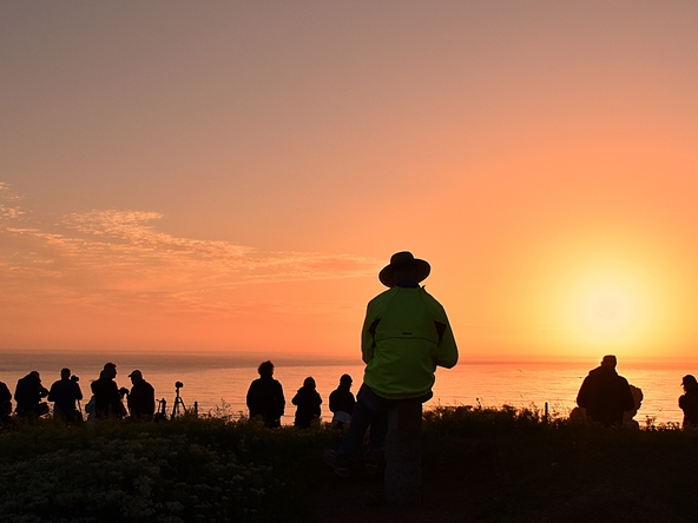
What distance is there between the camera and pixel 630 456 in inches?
414

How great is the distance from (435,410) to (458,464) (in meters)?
2.23

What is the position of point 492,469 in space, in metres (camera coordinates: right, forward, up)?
(1.67, 10.82, -2.44)

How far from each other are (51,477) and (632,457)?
6431mm

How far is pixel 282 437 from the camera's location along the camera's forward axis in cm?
1168

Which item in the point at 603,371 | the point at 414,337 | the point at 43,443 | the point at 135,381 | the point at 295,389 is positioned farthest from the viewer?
the point at 295,389

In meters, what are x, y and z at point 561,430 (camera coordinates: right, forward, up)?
(2.65, 11.61, -2.12)

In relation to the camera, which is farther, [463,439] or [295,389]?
[295,389]

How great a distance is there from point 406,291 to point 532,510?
2.55m

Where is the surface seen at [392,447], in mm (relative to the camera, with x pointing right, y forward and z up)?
(449, 9695, -1969)

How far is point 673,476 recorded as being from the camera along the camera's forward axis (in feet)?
32.6

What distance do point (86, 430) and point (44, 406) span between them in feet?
22.8

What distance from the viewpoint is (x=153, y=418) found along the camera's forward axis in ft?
51.5

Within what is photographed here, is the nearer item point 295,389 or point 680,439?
point 680,439

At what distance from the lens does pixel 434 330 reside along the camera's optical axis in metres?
9.58

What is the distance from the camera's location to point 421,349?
953 cm

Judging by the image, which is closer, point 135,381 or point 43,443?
point 43,443

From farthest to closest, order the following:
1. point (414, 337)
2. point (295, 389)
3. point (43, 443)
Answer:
point (295, 389) → point (43, 443) → point (414, 337)

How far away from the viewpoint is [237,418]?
13064 millimetres

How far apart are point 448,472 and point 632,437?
7.21 feet

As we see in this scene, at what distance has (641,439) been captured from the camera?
1090 centimetres

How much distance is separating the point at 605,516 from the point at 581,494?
61 cm

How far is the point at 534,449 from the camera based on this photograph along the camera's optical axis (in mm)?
10958
